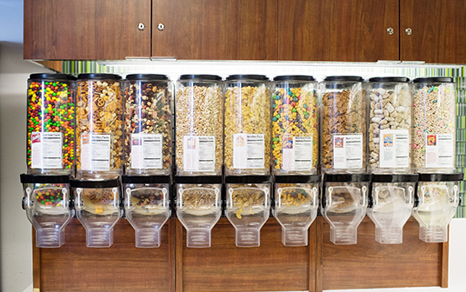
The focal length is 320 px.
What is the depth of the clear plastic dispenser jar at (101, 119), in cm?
117.1
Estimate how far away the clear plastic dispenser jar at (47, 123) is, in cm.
118.6
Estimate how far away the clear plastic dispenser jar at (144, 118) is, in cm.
117.1
